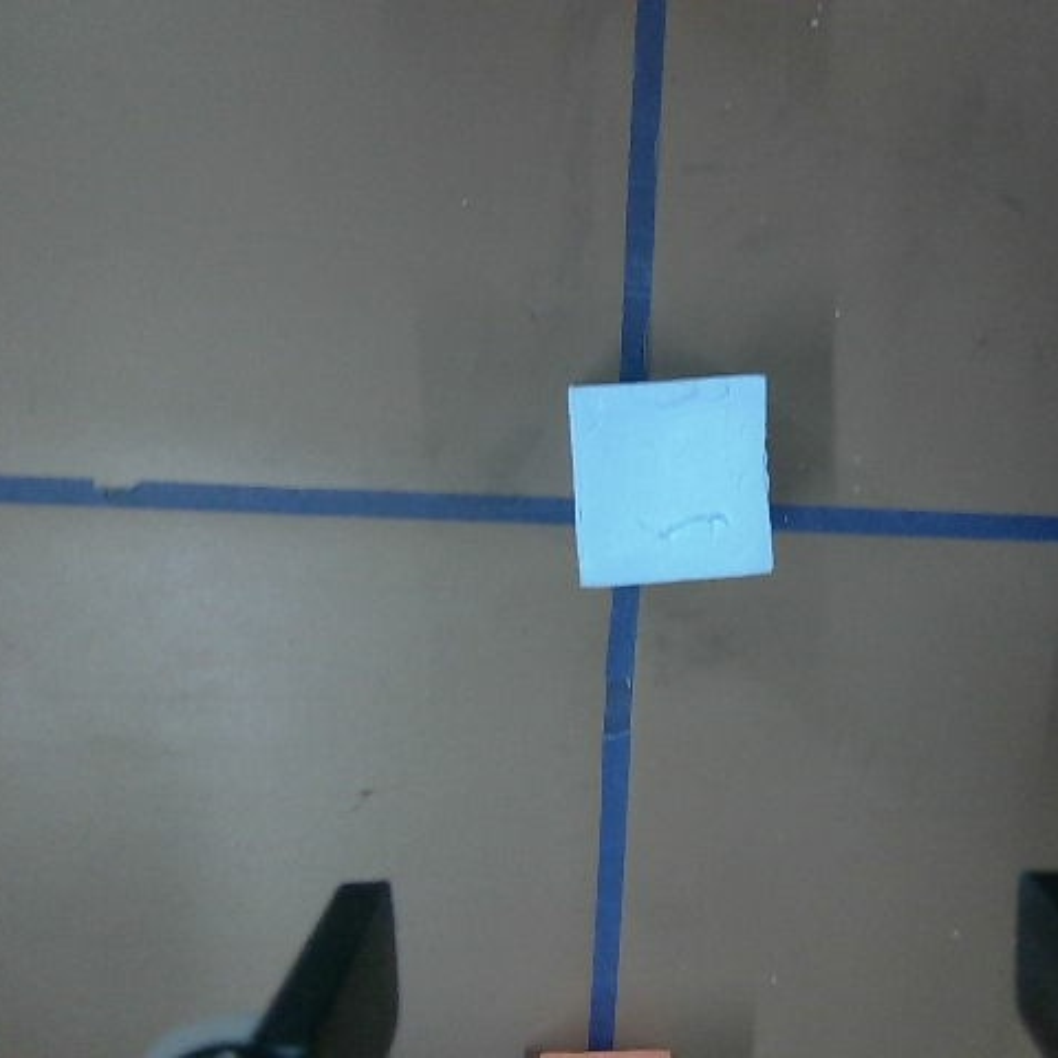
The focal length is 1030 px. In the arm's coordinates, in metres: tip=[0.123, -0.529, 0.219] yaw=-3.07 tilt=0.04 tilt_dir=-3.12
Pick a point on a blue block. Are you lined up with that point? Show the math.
Blue block: at (666, 452)
Where the gripper would land: (635, 618)
Error right in the image ≈ 0.009 m
Error up in the image ≈ 0.064 m
Image right, in the arm's axes = (cos(yaw), sin(yaw)) = (cos(-3.07), sin(-3.07)) = (-0.997, -0.072)
Image up, in the arm's axes = (-sin(yaw), cos(yaw)) = (0.072, -0.997)
Move = error right × image right + error up × image up = 0.009 × (-0.997, -0.072) + 0.064 × (0.072, -0.997) = (-0.004, -0.064) m
New position = tip + move = (0.123, -0.529) + (-0.004, -0.064) = (0.119, -0.593) m
Distance to move = √((-0.004)² + (-0.064)²) = 0.064 m
Lined up (within 0.02 m)? 0.064 ≥ 0.02, so no
